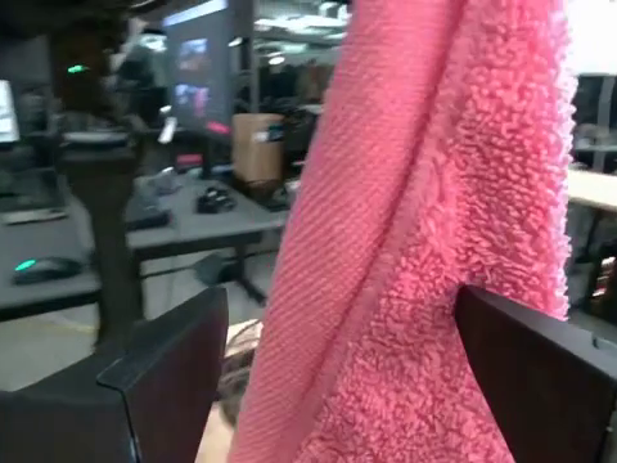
From where the camera is, is point [273, 124] the more distant one compared to point [256, 395]? -> Yes
How far does point [351, 364] lie from the point of view of this shot? Reply in plain English. -> Looking through the camera, point [351, 364] is about 10.3cm away.
In this image, is point [535, 26] over 14cm away from the camera? -> No
Camera-to-point [459, 176] range? Reply in plain English. -> The depth of point [459, 176] is 10.0cm.
distance camera point [557, 398]
Reply in plain English. -> Point [557, 398] has a depth from the camera of 7.0cm.
